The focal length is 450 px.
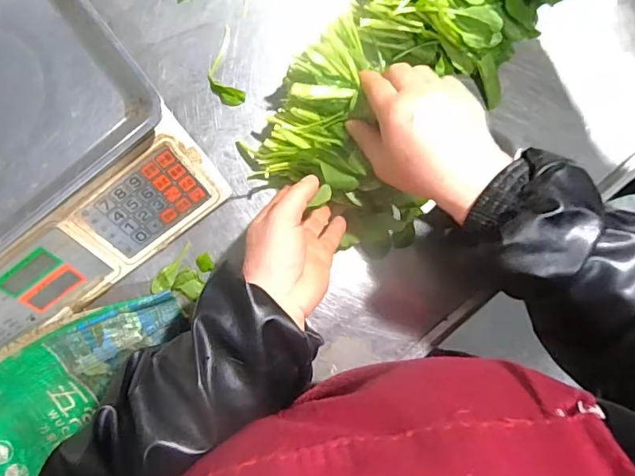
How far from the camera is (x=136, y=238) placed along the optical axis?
1.323 feet

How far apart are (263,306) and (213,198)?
15.8cm

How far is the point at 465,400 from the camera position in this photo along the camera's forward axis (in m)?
0.259

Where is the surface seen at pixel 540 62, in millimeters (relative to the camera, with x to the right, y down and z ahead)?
(192, -159, 442)

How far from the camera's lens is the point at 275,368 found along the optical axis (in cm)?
31.1

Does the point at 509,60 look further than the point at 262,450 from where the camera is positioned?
Yes

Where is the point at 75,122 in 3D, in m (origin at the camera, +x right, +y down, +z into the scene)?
(-0.200, -0.095, 0.337)

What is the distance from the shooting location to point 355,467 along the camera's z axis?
235 millimetres

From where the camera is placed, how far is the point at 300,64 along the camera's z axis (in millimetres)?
394

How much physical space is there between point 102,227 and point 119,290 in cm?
8.3

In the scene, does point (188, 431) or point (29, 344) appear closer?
point (188, 431)

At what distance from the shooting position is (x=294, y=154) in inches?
16.19

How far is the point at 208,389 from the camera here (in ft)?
0.972

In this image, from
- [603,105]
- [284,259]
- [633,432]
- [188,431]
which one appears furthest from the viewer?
[603,105]

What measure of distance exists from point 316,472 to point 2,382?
343 mm

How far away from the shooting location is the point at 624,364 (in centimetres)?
32.1

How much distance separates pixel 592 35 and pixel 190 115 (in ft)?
1.748

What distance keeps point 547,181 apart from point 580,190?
0.021 m

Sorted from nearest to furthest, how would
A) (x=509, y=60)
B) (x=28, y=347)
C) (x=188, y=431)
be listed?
(x=188, y=431) → (x=28, y=347) → (x=509, y=60)

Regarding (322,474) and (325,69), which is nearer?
(322,474)

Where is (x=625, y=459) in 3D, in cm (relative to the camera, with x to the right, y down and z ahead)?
(12.1, 9.0, 22.1)

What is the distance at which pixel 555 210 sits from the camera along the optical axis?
1.022 ft

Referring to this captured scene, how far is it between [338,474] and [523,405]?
0.098 m
